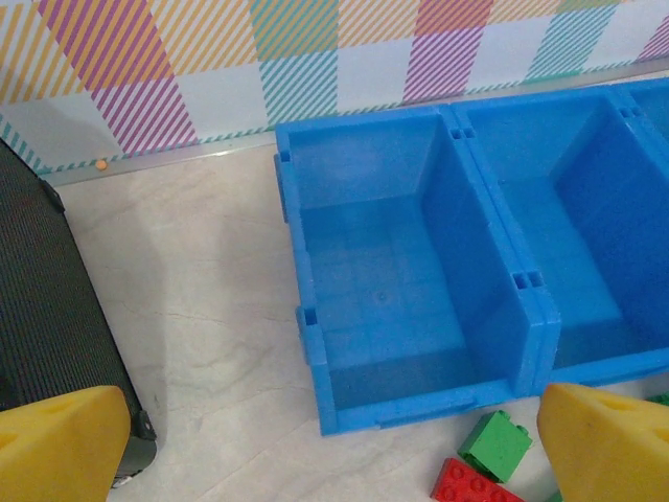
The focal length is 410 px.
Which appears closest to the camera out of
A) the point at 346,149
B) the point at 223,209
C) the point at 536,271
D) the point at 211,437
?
the point at 536,271

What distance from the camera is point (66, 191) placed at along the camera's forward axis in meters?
0.446

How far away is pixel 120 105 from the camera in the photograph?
0.434m

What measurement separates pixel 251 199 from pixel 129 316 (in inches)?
6.59

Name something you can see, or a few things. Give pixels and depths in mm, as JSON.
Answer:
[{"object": "black case", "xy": [47, 314], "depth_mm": 254}]

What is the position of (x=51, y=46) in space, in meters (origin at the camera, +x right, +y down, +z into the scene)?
(-0.251, -0.186, 0.368)

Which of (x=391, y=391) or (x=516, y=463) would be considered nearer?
(x=516, y=463)

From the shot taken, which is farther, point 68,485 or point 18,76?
point 18,76

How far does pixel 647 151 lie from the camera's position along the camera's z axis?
1.086ft

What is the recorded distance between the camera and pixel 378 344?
36.4cm

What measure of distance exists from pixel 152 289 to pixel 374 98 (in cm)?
34.5

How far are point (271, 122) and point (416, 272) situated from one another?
0.856 ft

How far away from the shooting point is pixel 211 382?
1.150 ft

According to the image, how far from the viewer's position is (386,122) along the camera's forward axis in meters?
0.347

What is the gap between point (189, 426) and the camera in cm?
33.4

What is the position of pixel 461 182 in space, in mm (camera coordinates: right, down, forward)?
(107, -56, 330)

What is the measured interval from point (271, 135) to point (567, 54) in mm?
402

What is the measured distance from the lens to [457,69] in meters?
0.509
